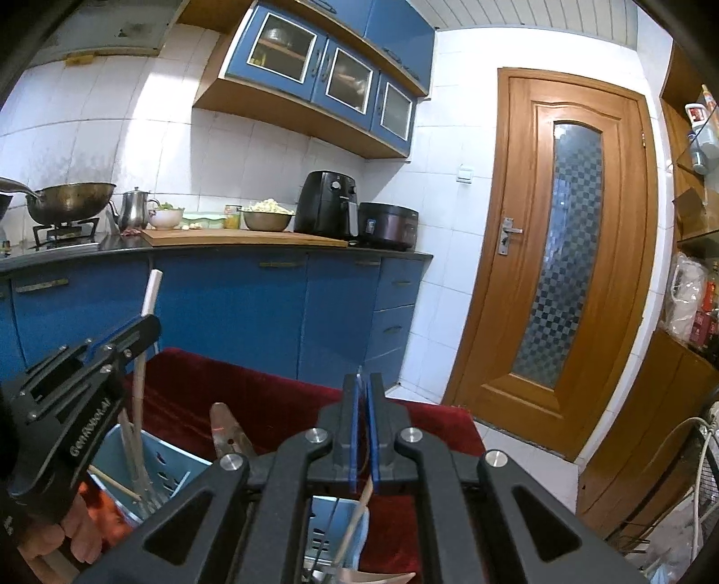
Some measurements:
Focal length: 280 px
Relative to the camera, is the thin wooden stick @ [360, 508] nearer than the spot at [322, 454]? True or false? false
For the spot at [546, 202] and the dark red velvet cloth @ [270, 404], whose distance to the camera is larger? the spot at [546, 202]
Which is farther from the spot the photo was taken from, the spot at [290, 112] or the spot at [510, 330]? the spot at [510, 330]
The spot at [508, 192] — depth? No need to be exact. 108 centimetres
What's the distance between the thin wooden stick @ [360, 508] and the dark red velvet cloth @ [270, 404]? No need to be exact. 27 centimetres
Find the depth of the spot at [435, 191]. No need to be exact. 132 centimetres
